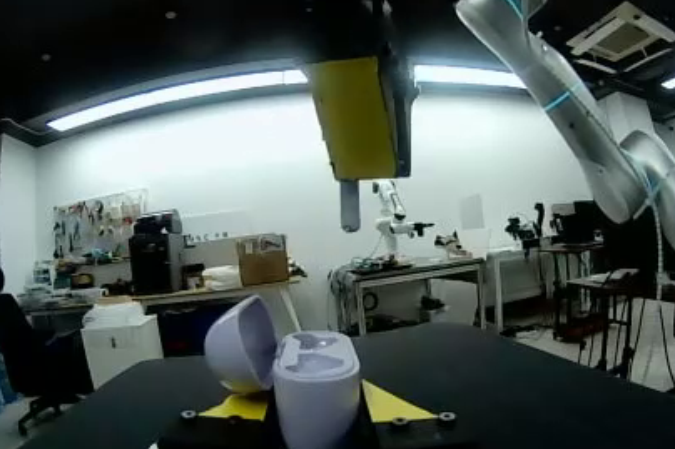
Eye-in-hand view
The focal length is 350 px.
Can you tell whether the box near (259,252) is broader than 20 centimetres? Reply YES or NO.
YES
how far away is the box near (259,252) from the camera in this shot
That's 2.445 metres.
